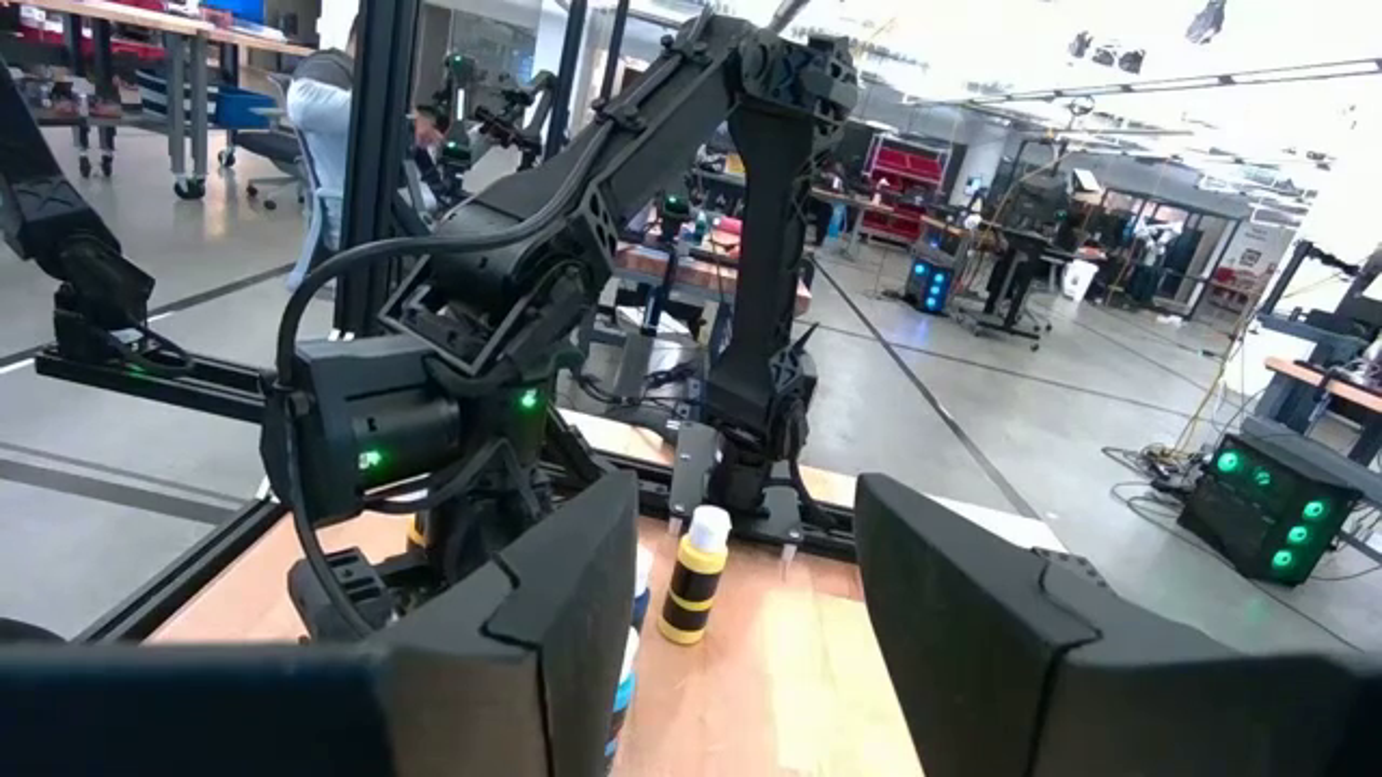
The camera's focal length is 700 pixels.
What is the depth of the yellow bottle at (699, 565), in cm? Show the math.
Real size ≈ 10.5 cm
Edges: (680, 644), (714, 505)
Size in pixels = sqrt((714 - 680)^2 + (644 - 505)^2) = 143 px
Distance from the camera = focal length * real size / size in pixels = 700 * 10.5 / 143 = 51.4 cm
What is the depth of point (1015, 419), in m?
4.063
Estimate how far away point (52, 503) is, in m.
1.668
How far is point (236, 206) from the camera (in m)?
4.251
